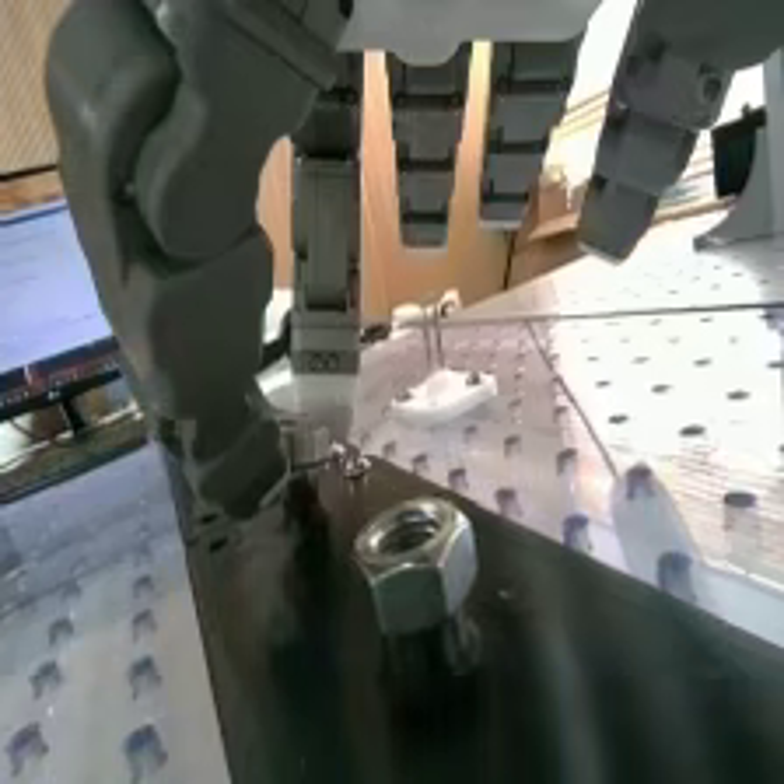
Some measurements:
Operator: The hex nut width?
Robot: 1.8 centimeters
Operator: Estimate how far from the lens the dark block is.
Robot: 7.3 centimeters
